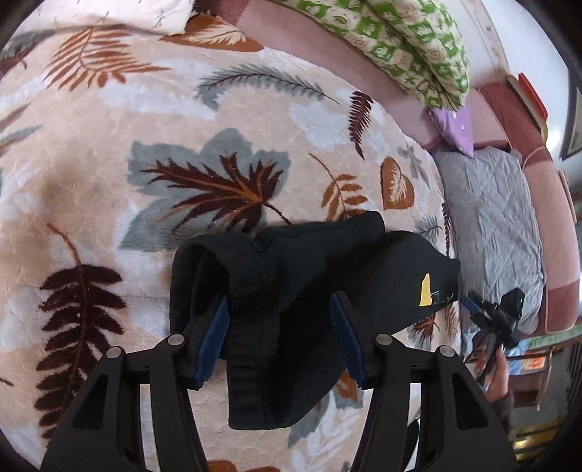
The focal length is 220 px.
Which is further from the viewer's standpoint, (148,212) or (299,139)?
(299,139)

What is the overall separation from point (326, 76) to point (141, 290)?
1.425 ft

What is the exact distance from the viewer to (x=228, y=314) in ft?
0.34

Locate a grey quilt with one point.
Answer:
(494, 225)

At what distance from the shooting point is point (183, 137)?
0.16 metres

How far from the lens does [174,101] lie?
0.16m

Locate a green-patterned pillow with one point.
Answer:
(407, 44)

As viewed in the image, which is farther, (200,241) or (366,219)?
(366,219)

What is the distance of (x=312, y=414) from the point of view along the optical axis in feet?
0.52

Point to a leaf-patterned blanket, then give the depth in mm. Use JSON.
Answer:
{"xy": [109, 174], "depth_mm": 121}

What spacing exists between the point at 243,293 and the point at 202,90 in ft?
0.67

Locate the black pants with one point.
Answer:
[309, 276]

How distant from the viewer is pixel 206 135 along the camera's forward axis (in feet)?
0.58

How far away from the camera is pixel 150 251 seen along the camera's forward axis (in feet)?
0.43

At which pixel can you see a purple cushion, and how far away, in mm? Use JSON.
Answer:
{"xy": [454, 127], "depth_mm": 429}

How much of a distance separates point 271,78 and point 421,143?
20.93 inches

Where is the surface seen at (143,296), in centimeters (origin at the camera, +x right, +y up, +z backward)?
(-8.6, -3.7, -11.9)

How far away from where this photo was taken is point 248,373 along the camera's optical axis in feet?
0.32

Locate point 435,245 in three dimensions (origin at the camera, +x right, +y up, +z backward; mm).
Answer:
(343, -17, -406)

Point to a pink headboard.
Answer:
(327, 47)

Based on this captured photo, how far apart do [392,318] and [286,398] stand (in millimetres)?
202

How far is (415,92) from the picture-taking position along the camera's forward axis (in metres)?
0.32

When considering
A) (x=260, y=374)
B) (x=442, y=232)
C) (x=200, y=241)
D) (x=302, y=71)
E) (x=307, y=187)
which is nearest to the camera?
(x=260, y=374)
